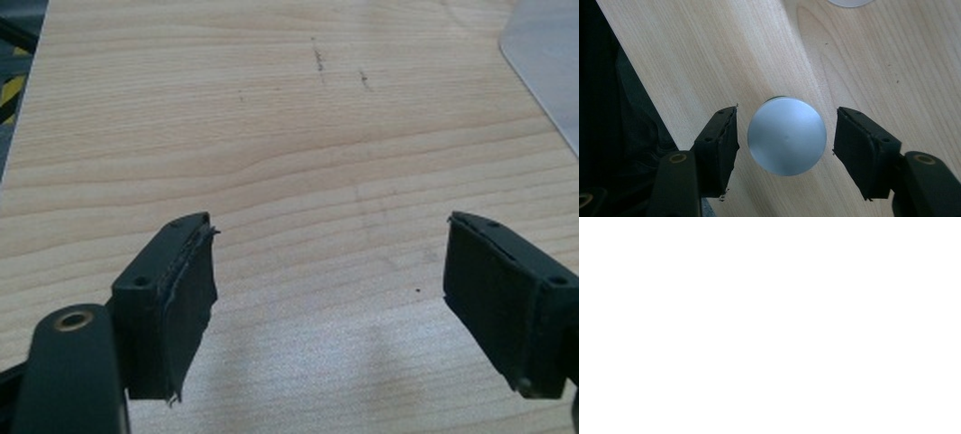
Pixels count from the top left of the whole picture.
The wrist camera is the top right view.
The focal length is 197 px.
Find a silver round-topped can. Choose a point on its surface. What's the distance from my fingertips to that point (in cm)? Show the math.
Where the fingertips would meet: at (785, 119), depth ≈ 11.2 cm
Silver round-topped can: at (786, 136), depth ≈ 10.1 cm
Forward = object depth - fingertip depth = 10.1 - 11.2 = -1.1 cm
Right of the fingertips ≈ 0.0 cm
Down from the fingertips ≈ 0.8 cm
Total distance = √(forward² + right² + down²) = √((-1.1)² + 0.0² + 0.8²) = 1.4 cm
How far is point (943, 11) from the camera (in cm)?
14.3
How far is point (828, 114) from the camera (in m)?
0.15
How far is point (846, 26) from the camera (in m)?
0.14
